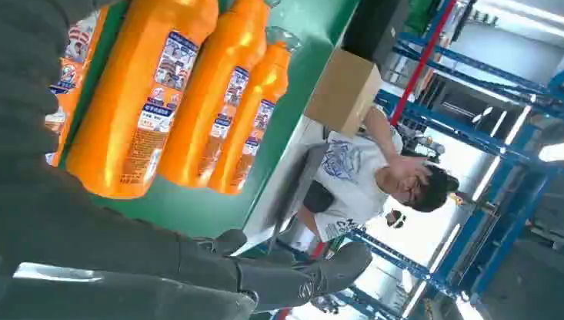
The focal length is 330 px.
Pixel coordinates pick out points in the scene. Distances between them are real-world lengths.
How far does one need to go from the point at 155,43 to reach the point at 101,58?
5.6 centimetres

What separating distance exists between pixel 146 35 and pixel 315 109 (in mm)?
670

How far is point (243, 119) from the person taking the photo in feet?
1.840

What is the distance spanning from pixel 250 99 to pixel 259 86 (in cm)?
2.6

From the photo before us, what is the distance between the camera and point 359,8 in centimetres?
90.7

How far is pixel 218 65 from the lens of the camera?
43.2 cm

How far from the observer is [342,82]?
3.034 feet

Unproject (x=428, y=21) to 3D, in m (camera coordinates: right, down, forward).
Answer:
(1.154, -1.081, 2.617)

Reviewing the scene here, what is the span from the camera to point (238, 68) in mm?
450

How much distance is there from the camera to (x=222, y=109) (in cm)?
45.9

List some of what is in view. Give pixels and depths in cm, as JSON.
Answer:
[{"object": "bottles", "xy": [151, 91], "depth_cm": 34.0}]

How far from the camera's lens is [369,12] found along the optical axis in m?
0.904

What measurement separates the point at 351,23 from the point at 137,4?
724 millimetres

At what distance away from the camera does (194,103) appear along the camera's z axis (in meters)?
0.439

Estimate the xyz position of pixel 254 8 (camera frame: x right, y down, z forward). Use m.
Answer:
(-0.035, -0.190, 0.425)
